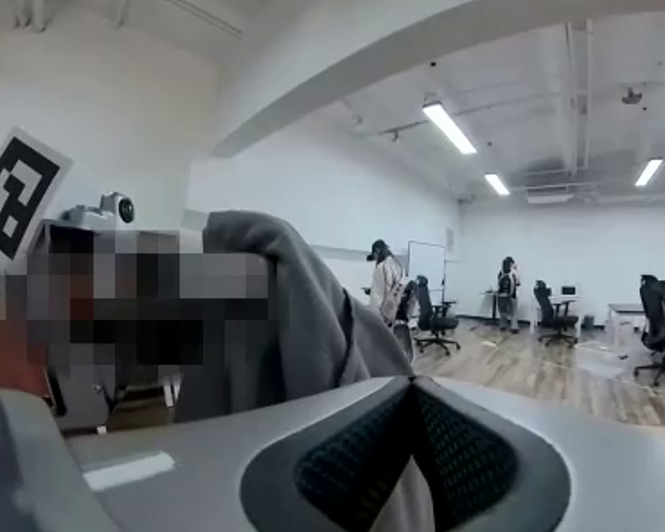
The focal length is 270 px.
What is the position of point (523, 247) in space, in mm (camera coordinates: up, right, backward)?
(350, 4064, -4866)

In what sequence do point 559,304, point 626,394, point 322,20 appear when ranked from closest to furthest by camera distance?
point 322,20 < point 626,394 < point 559,304

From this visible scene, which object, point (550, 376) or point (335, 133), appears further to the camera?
point (335, 133)

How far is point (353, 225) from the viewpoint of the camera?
3934 mm

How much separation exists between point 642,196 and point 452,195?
4.248 meters

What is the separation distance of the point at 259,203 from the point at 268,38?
5.478 feet

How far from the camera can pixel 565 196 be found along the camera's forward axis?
4.037 meters

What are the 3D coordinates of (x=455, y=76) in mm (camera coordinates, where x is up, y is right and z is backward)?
(2187, 1295, -2446)

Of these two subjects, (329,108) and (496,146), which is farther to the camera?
(496,146)

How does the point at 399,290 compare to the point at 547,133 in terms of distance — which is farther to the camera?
the point at 547,133

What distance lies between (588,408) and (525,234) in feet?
13.974

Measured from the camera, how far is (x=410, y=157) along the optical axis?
4.439 m

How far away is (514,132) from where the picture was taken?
328.2 centimetres

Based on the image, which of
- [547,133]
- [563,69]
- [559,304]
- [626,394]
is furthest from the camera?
[559,304]

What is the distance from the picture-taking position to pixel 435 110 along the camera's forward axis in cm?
235.9

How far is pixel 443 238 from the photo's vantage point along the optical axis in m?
5.612

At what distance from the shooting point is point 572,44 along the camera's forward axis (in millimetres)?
1387

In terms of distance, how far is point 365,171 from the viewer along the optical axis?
399.8cm

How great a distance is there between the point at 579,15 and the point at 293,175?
3.064 meters

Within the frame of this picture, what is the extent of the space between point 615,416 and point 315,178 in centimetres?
411.4

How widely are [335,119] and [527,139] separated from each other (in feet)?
10.293

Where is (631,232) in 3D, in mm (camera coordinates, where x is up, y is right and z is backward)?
(528, 5680, -3199)

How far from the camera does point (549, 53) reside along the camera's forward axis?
5.539ft
